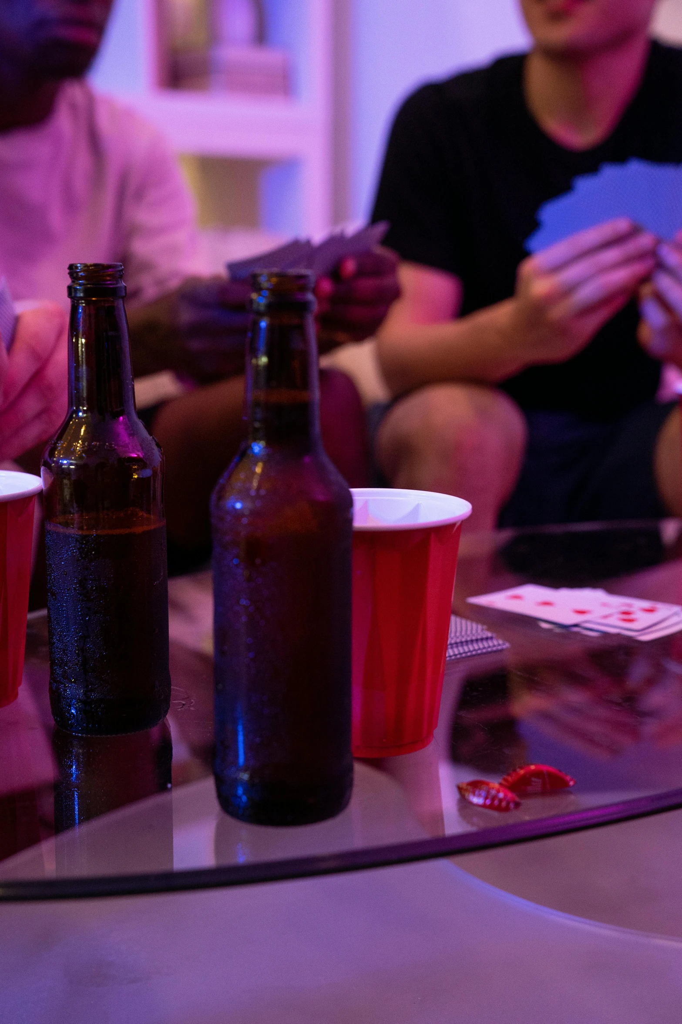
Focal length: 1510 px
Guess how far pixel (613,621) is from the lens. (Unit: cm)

86.5 cm

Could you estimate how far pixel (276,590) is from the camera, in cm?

61.1 cm

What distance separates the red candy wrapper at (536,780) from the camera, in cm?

67.0 cm

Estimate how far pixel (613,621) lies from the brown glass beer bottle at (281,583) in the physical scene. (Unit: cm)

31.3 cm

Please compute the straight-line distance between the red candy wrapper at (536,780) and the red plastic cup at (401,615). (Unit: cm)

9.4 cm

